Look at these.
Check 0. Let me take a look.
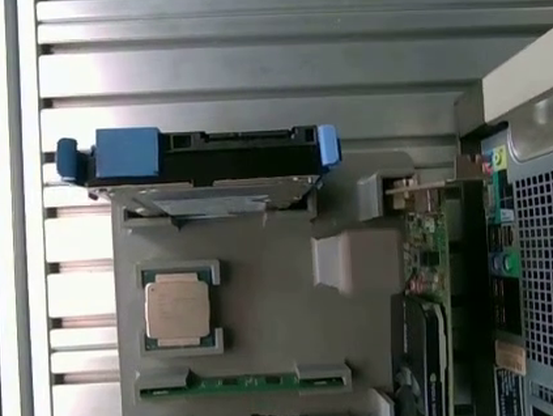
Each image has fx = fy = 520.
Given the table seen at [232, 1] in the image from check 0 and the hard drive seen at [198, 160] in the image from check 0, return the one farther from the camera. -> table
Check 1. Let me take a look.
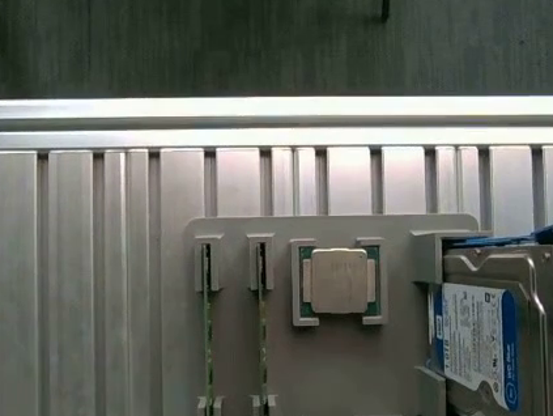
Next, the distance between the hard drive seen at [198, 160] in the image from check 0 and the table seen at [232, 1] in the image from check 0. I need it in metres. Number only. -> 0.215
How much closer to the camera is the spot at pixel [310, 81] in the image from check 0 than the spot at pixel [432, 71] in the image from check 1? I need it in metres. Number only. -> 0.909
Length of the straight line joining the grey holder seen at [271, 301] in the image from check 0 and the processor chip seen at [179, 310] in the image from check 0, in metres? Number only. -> 0.065
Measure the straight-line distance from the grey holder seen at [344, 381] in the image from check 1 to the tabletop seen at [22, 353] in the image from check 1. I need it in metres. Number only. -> 0.226
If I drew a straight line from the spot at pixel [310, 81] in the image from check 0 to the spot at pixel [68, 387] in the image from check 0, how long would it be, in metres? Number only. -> 0.283
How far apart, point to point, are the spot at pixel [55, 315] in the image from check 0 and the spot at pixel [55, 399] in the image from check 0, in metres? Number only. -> 0.060
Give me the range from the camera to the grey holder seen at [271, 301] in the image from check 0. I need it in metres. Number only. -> 0.362
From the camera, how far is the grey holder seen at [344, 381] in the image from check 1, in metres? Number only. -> 0.353
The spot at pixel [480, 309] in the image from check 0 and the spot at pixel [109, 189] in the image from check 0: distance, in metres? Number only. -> 0.274
